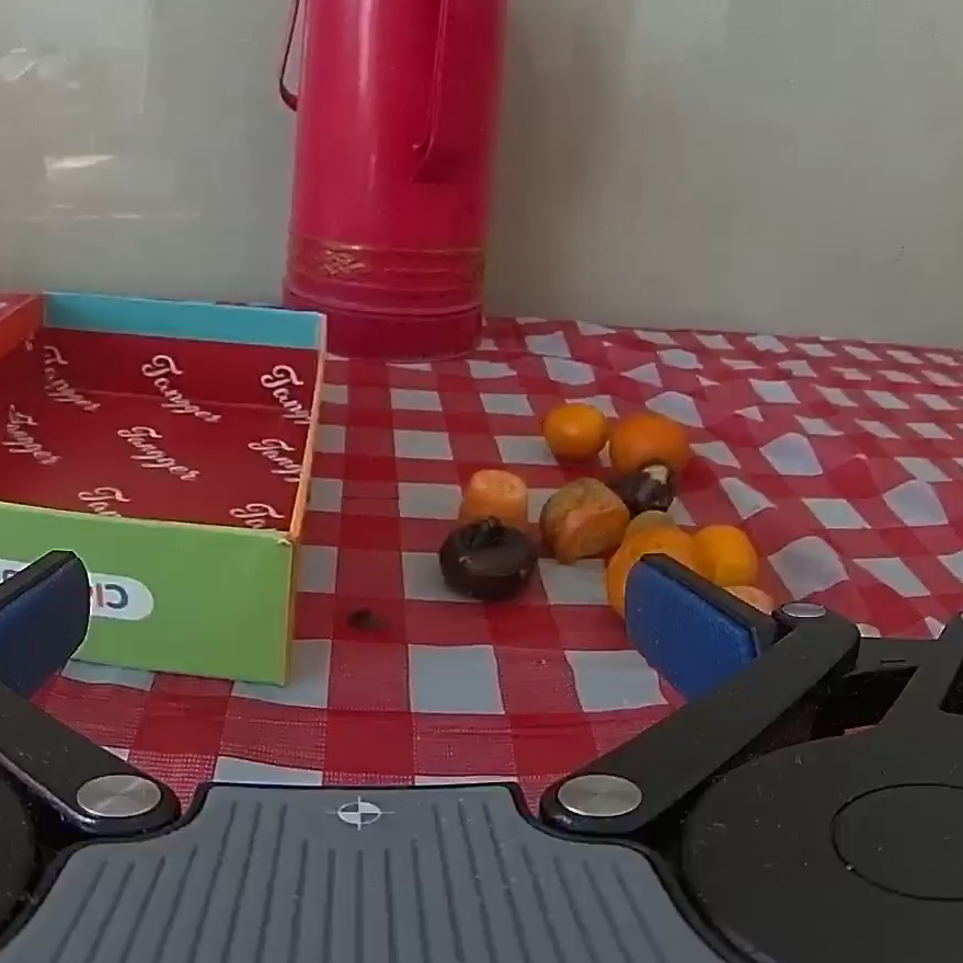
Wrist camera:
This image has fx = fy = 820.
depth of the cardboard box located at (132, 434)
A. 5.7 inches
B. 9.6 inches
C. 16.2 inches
C.
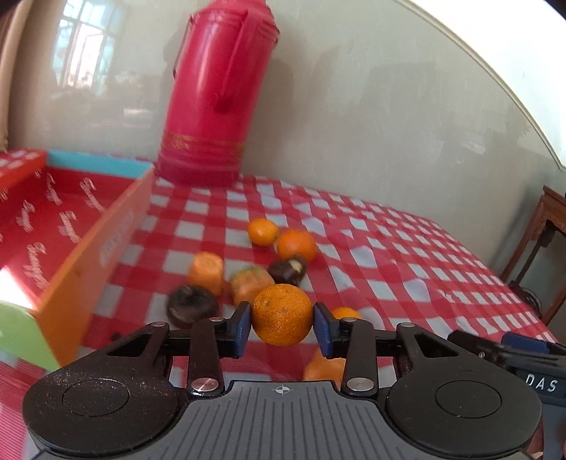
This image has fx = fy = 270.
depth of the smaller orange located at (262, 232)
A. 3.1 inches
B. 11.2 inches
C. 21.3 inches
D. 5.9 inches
B.
